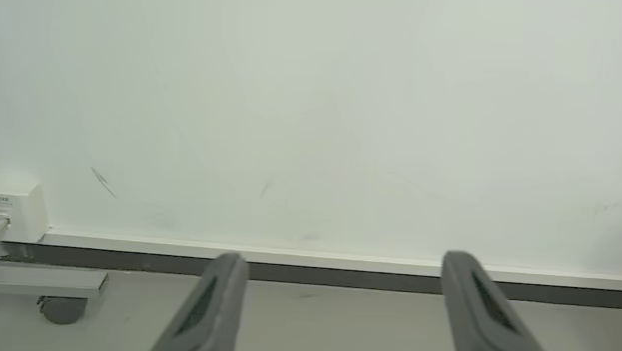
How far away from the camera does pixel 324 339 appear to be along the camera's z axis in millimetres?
749

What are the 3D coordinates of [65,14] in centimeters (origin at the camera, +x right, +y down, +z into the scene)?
(-32.9, -21.5, 68.9)

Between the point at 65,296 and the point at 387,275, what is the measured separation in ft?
1.693

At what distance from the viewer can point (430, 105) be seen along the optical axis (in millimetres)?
720

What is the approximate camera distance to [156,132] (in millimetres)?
757

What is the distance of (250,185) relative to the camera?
0.790 meters

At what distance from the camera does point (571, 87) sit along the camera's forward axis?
69.9 cm

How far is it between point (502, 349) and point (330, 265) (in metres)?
0.772

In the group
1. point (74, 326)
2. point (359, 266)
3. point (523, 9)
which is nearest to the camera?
point (523, 9)

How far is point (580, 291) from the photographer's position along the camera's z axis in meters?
0.846

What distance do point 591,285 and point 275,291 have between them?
0.566m

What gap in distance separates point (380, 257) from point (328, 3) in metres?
0.418

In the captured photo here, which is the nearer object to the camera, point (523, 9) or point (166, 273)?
point (523, 9)

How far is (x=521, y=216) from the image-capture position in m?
0.794

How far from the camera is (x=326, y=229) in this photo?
82.0 cm

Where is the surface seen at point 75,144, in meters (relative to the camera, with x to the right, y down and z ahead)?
(-0.361, -0.046, 0.772)

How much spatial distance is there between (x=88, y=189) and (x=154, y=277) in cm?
18.4

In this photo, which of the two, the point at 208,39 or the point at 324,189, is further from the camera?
the point at 324,189

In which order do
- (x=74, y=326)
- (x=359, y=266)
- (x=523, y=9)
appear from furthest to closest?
1. (x=359, y=266)
2. (x=74, y=326)
3. (x=523, y=9)

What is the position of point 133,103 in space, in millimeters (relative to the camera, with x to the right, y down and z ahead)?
(-258, -104, 739)

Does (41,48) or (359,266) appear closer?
(41,48)

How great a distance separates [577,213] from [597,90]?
0.680 feet

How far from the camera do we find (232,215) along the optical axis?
0.815 m
